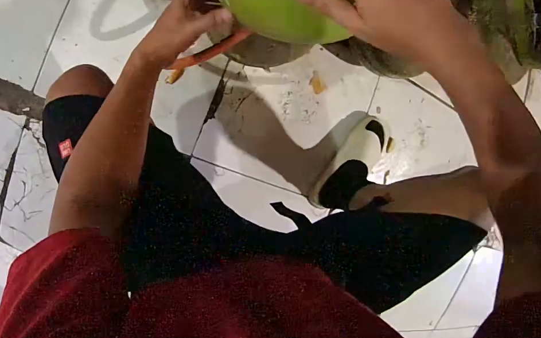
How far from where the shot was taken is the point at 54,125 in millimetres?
452

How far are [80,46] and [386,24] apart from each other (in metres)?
0.669

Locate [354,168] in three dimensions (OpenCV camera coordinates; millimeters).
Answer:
(209, 4, 863)

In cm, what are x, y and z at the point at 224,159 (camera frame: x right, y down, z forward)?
(-11.0, -2.4, 84.1)

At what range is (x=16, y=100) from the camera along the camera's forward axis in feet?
2.112

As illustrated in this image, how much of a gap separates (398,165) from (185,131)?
0.614 meters

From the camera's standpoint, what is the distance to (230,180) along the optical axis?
827mm

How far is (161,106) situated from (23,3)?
1.377 ft

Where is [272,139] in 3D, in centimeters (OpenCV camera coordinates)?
(0.4, -7.2, 86.7)

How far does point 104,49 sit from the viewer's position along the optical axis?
2.242 ft

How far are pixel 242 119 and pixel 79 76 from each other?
433 mm

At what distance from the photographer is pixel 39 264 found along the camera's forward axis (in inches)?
10.05

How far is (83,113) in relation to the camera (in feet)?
1.556

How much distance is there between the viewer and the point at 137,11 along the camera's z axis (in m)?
0.694

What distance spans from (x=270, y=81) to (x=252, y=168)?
0.219 m

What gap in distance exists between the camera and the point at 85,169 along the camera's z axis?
0.347 m

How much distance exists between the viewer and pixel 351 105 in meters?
0.911
